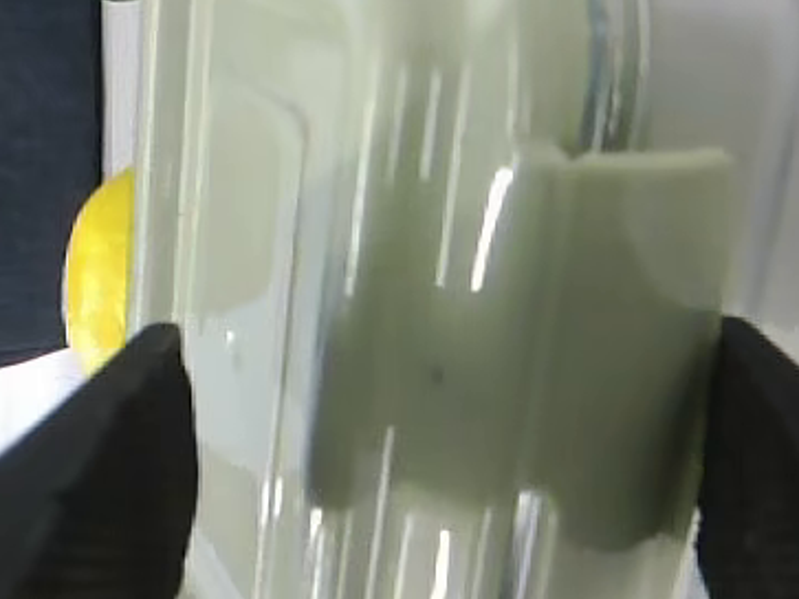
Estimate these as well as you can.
1. Is the lemon located at (97,256) to the right of the lid located at (430,278) or to the left of it, in the image?
a. right
b. left
b.
2. Suppose the gripper extends 3 inches forward. Do the fingertips end up beyond the point level with the lemon located at (97,256)?
a. Yes
b. No
b.
3. If the gripper picked up the lid located at (430,278), would it bring it closer to the camera or farther from the camera to place it at the lemon located at (97,256)?
a. farther
b. closer
a.
